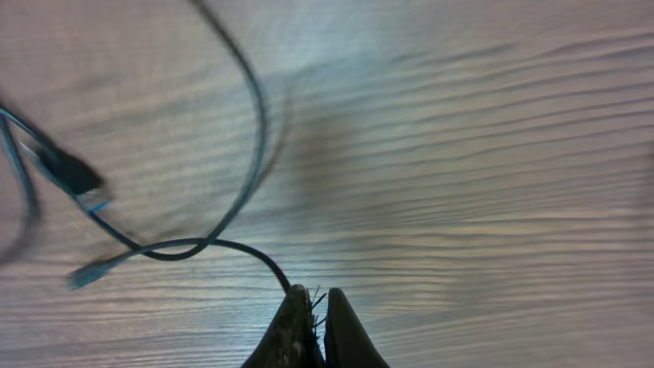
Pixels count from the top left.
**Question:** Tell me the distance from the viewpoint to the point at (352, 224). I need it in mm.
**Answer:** The camera is 239 millimetres from the point at (352, 224).

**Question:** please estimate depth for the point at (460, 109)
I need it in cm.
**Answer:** 22.5 centimetres.

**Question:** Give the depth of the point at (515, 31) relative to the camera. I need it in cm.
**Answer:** Somewhere near 21.6 centimetres.

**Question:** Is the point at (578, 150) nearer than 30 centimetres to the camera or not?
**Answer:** Yep.

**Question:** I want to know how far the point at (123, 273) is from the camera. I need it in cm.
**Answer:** I'd say 24.2 centimetres.

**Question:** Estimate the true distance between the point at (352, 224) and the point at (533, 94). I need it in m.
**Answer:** Around 0.153 metres, point to point.

